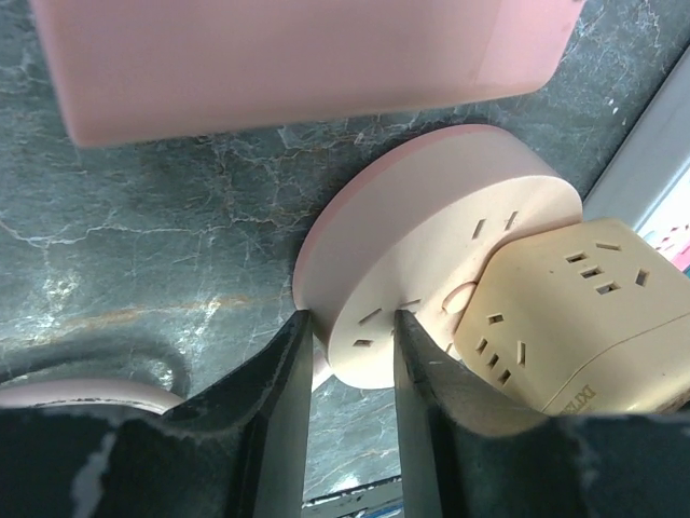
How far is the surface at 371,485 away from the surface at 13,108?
36.2 cm
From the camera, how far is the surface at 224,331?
15.8 cm
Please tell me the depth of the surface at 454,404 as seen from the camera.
7.6 cm
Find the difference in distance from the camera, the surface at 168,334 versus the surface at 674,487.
11.5 cm
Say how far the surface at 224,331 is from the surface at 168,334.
1.9 cm
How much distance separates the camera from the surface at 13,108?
8.7 cm
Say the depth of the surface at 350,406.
25.0 cm
